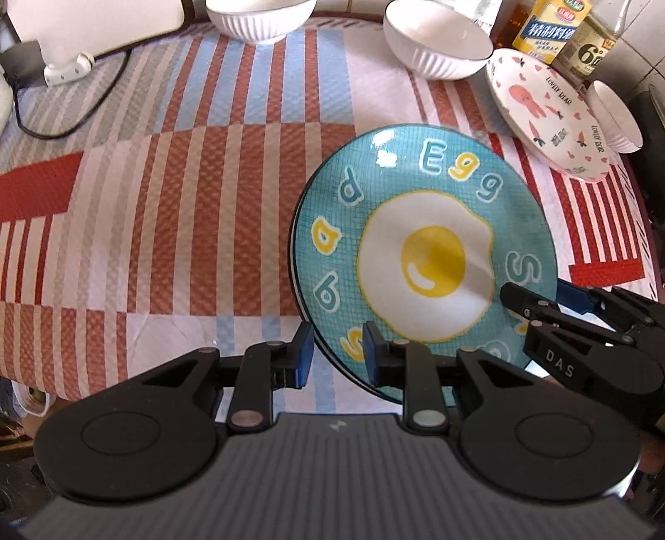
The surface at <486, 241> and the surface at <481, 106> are 17 cm apart.
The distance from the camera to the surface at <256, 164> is 24 cm.
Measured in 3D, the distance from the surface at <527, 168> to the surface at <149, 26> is 47 cm.
